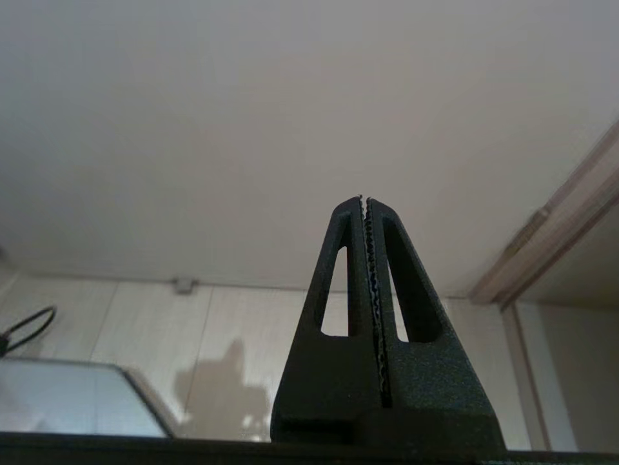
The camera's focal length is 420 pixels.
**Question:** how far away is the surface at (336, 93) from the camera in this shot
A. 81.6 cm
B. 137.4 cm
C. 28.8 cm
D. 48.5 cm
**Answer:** D

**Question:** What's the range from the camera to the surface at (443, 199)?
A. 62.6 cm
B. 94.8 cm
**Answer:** A

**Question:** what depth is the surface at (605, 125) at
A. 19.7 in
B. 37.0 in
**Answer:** A

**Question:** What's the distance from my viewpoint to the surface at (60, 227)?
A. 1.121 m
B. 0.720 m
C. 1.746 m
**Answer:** B

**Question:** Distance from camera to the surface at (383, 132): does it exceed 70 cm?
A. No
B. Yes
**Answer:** A

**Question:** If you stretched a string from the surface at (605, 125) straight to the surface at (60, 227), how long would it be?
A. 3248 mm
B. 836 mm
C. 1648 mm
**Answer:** B

